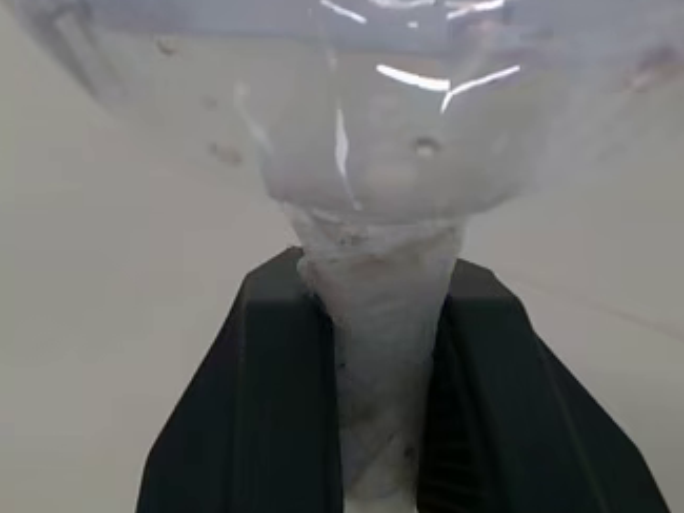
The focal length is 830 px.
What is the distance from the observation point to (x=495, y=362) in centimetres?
7.2

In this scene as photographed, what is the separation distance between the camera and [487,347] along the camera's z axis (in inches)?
2.89

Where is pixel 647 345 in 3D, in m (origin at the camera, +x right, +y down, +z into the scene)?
(0.066, 0.019, 0.188)

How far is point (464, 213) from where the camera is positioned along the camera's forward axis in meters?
0.067

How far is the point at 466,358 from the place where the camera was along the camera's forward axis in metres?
0.072

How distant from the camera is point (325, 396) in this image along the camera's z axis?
6.8 centimetres

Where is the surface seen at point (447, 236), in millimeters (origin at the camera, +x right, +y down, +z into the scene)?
(9, -2, 71)

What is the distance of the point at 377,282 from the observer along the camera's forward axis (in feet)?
0.233

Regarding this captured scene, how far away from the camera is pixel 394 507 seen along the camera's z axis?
8.4 cm

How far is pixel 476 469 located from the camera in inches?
2.62

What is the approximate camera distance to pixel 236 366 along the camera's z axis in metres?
0.071
